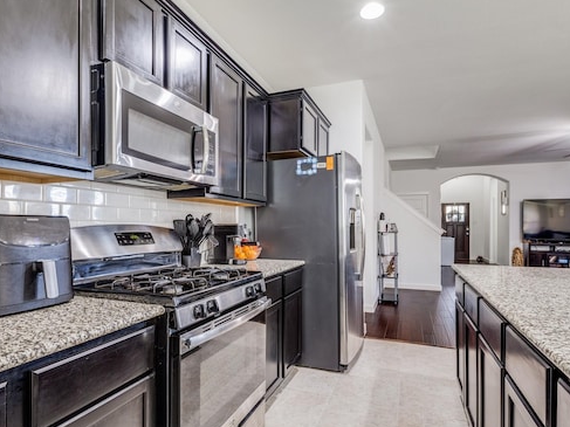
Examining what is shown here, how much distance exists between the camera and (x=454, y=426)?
6.68 feet

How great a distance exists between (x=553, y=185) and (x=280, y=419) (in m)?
8.88

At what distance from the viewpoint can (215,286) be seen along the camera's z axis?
1558 mm

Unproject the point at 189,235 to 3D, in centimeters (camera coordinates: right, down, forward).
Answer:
(-63, 15, 227)

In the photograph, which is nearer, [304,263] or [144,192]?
[144,192]

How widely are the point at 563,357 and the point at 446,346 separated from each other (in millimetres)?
2919

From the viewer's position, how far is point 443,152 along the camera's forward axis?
23.9 ft

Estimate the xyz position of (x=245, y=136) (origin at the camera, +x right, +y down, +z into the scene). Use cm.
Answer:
(-30, -58, 267)

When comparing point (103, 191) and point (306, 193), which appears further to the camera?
point (306, 193)

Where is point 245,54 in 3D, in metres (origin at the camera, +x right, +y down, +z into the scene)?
(-0.36, -1.41, 3.18)

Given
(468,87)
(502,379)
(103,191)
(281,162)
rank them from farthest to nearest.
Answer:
1. (468,87)
2. (281,162)
3. (103,191)
4. (502,379)

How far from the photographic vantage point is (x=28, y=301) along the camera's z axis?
3.75 feet

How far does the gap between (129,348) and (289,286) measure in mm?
1558

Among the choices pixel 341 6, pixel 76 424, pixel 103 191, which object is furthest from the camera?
pixel 341 6

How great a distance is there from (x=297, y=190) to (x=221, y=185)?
2.54 feet

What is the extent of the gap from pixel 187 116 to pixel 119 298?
1019 millimetres

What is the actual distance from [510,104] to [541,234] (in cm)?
492

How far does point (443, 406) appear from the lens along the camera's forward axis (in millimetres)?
2262

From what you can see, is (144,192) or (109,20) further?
(144,192)

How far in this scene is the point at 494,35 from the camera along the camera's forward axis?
2922 millimetres

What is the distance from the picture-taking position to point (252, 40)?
293 cm

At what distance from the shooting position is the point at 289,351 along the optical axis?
2.57 meters

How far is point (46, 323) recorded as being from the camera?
3.34ft
